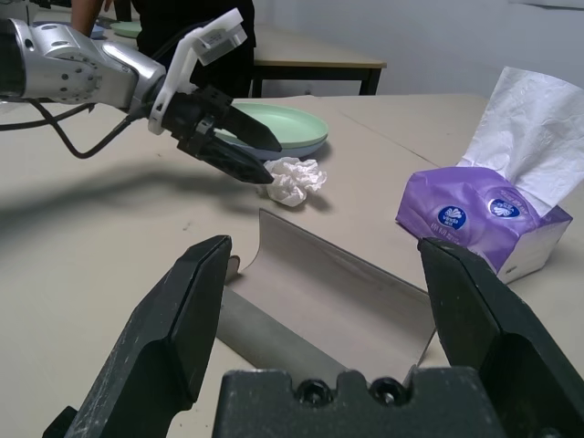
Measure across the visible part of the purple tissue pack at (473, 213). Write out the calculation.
Real size: about 14.9 cm
Edges: (409, 180), (550, 252)
Size in pixels = sqrt((550 - 409)^2 + (252 - 180)^2) = 158 px
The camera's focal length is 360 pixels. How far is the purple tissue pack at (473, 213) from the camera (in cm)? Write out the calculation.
Distance = focal length * real size / size in pixels = 360 * 14.9 / 158 = 33.9 cm
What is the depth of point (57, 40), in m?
0.296
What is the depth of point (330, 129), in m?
0.654
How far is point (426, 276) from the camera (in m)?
0.117
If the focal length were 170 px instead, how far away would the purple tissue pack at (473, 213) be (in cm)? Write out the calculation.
Distance = focal length * real size / size in pixels = 170 * 14.9 / 158 = 16.0 cm
